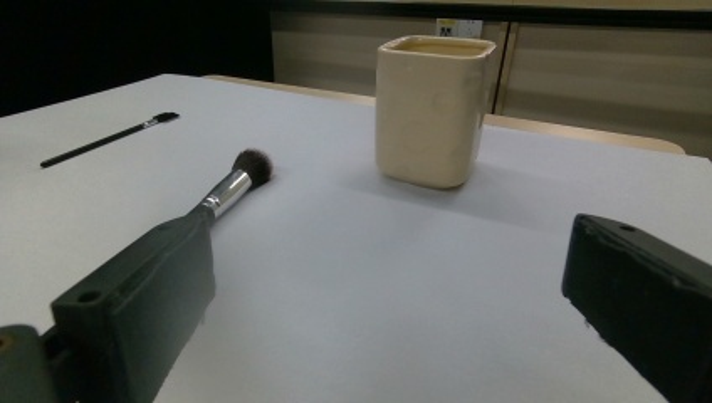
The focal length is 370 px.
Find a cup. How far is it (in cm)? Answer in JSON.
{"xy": [430, 104], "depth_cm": 27.0}
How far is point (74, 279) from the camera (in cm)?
22.8
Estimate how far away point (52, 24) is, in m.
1.004
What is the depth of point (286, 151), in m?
0.381
